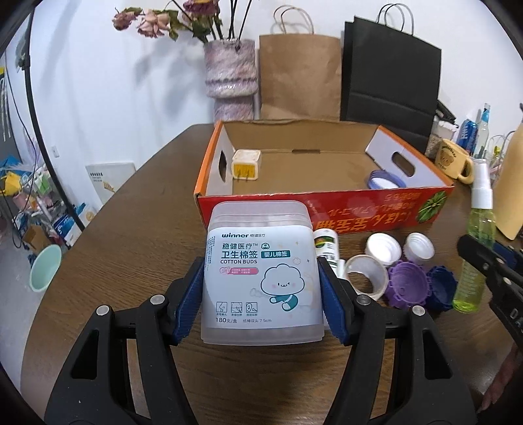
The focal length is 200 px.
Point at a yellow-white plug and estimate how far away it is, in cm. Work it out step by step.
Pixel: (246, 163)
Opposite edges: (231, 163), (259, 165)
Size in pixels = √((259 - 231)² + (165 - 163)²) = 28 px
Actual size ≈ 4.0 cm
Depth = focal length · actual size / size in pixels = 200 · 4.0 / 28 = 28.6 cm
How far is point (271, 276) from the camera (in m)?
0.094
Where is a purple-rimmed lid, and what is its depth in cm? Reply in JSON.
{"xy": [385, 179], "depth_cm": 30.4}
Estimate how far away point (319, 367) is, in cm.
11.3
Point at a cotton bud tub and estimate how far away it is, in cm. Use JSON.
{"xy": [258, 271], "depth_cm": 9.6}
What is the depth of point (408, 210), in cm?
19.5
